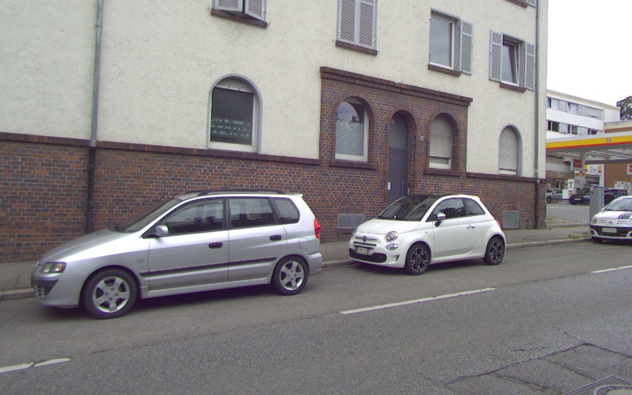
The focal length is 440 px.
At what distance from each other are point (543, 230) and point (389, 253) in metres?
9.15

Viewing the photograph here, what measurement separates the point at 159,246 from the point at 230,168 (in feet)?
16.2

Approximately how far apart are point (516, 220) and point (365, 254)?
9910 millimetres

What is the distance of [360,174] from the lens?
12.5 meters

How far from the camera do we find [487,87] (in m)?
15.4

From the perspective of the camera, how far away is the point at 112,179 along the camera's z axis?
9060 mm

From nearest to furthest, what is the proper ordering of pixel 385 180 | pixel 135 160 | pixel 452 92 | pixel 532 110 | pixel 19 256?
pixel 19 256 < pixel 135 160 < pixel 385 180 < pixel 452 92 < pixel 532 110

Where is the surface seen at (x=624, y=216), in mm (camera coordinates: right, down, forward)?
(9008, 527, 13127)

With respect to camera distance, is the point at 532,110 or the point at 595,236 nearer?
the point at 595,236

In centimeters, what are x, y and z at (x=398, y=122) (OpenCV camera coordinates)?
(259, -225, 1381)

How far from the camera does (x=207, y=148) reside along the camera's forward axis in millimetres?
10030

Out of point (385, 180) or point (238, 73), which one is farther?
point (385, 180)

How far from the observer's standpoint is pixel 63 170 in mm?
8590

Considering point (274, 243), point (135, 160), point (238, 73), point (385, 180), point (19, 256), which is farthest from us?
point (385, 180)

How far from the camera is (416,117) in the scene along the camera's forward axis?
13571 mm

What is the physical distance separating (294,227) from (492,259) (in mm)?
5087

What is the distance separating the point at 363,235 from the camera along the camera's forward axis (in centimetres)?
855

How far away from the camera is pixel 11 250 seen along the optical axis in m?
8.18

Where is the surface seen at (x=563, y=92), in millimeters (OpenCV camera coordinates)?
(30498, -12525, 54556)

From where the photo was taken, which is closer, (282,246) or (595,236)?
(282,246)

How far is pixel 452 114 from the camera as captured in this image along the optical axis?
47.0 ft

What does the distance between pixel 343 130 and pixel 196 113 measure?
4416 millimetres

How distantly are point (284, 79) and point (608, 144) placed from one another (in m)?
38.0
